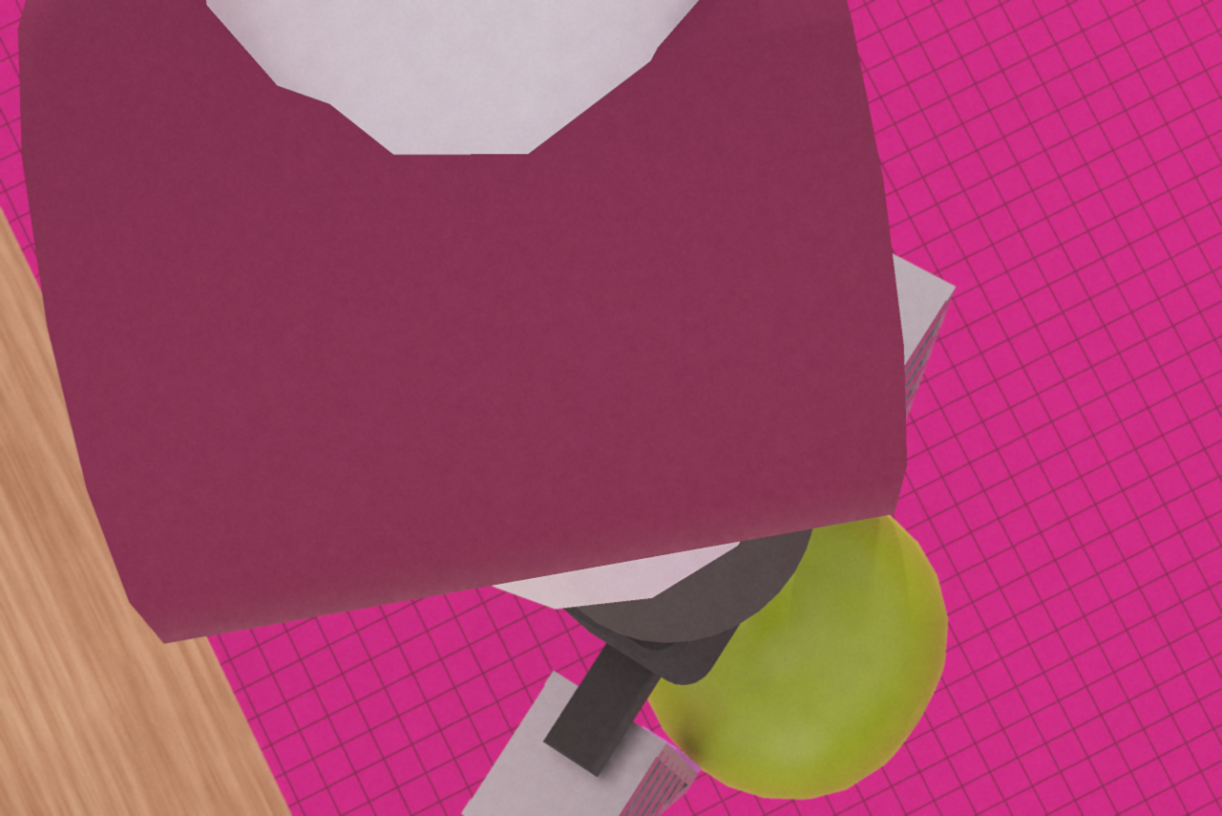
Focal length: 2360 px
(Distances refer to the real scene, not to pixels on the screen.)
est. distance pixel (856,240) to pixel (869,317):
1.0 cm
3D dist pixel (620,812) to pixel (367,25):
24.0 cm
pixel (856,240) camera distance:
29.3 cm
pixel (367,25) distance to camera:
28.4 cm
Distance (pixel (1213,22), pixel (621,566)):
54.5 cm
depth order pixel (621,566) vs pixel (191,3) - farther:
Pixel (621,566)
